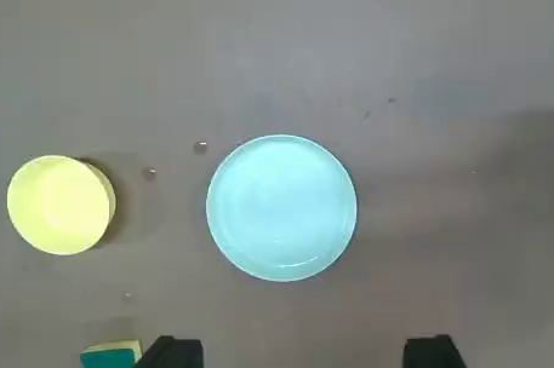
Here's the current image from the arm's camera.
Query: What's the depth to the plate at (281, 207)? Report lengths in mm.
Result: about 591 millimetres
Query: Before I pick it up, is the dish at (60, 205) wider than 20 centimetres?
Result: no
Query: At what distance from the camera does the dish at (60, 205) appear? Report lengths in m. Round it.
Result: about 0.58 metres
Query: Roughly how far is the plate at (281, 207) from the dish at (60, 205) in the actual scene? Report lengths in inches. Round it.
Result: about 11 inches
